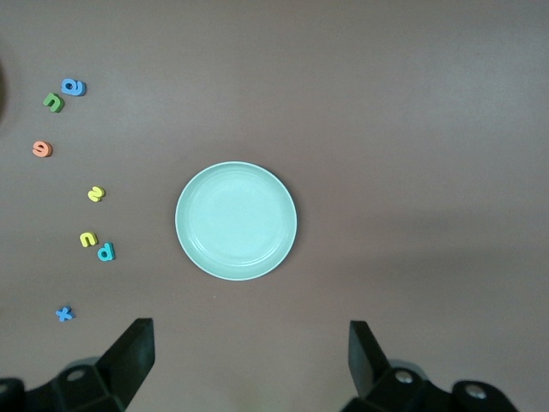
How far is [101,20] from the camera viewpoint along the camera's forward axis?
0.516 meters

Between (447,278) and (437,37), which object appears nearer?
(437,37)

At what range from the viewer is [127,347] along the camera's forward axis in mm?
123

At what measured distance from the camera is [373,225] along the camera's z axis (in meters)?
0.560

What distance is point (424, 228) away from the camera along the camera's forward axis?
1.830 ft

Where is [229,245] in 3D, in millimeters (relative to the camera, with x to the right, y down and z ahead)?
(-81, 66, 568)

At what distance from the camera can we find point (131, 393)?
0.124 metres

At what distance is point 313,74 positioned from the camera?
0.520 metres

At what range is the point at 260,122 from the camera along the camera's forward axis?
53.5cm

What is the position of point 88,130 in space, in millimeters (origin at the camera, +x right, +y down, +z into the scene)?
(-312, -128, 547)

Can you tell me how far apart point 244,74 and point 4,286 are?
57.5 cm

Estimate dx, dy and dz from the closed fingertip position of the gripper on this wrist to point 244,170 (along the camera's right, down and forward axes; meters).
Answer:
(-0.040, -0.119, 0.371)

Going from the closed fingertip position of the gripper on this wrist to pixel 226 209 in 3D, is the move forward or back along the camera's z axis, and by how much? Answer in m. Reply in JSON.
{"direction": "forward", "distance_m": 0.393}

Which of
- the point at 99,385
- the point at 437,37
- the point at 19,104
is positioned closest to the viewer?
the point at 99,385

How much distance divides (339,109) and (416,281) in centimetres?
32.2

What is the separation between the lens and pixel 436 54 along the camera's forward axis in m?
0.509

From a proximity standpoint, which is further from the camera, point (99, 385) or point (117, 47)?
point (117, 47)

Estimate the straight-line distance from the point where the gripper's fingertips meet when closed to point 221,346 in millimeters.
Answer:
497

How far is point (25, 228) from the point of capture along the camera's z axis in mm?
581

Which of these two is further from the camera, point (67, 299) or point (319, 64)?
point (67, 299)

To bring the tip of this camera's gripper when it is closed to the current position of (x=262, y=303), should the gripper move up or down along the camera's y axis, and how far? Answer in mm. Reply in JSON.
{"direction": "down", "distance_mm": 112}

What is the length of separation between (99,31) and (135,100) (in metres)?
0.118

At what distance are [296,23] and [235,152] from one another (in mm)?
219

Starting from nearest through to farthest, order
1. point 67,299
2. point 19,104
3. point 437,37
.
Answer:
point 437,37, point 19,104, point 67,299

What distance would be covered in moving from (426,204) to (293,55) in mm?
324

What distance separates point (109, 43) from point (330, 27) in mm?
349

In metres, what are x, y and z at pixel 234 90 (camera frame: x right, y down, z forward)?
(-0.067, -0.186, 0.528)
